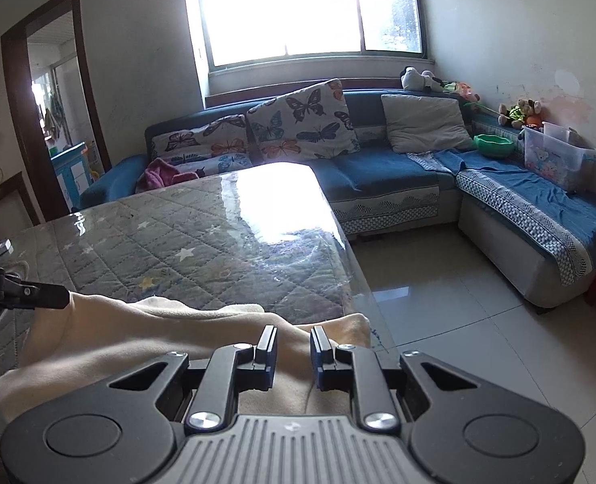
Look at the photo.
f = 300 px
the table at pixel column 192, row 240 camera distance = 0.34m
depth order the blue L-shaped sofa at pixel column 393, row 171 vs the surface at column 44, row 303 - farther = the blue L-shaped sofa at pixel column 393, row 171
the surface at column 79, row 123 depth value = 3.17m
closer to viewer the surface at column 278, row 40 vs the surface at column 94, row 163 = the surface at column 278, row 40
